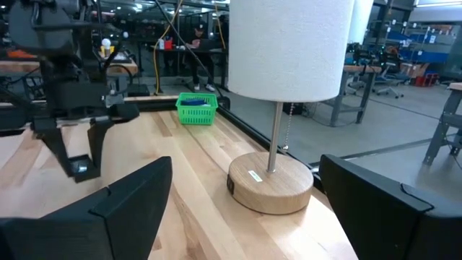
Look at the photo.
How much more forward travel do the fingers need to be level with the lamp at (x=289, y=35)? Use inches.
6.9 in from the fingertips.
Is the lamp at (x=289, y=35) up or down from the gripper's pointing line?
Move up.
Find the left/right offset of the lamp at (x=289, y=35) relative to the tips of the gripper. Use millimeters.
About 55 mm right.
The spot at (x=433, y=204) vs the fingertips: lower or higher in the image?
In the image, the spot at (x=433, y=204) appears lower than the fingertips.
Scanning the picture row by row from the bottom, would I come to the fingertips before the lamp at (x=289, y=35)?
Yes.
